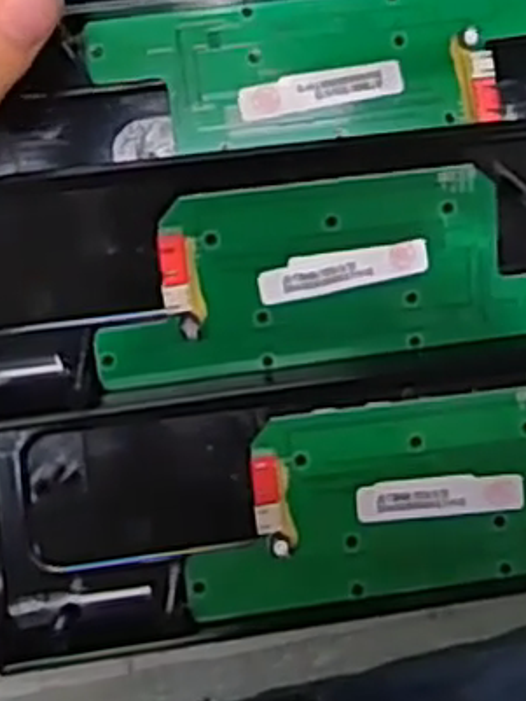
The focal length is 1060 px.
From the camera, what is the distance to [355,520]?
0.311 meters

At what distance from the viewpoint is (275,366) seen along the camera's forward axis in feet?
1.024

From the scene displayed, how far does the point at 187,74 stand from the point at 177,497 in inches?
4.88

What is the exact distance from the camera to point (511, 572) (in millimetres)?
312

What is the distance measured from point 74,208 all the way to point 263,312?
0.199 feet

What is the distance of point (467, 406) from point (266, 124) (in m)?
0.102

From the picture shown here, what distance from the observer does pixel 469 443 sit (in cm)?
31.0

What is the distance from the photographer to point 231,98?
0.308m

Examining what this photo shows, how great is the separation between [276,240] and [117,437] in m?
0.075

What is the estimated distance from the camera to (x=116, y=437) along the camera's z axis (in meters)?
0.316

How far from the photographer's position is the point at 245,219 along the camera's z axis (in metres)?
0.293

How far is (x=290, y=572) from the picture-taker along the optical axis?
31.2 cm

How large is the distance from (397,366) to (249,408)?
0.046 m

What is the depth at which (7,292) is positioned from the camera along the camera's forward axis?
11.87 inches

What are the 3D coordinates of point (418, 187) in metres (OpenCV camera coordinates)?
(0.044, -0.046, 0.295)

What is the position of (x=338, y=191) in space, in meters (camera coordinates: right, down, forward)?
(0.021, -0.045, 0.293)

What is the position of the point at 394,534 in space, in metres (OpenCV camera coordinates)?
(0.038, 0.053, 0.312)
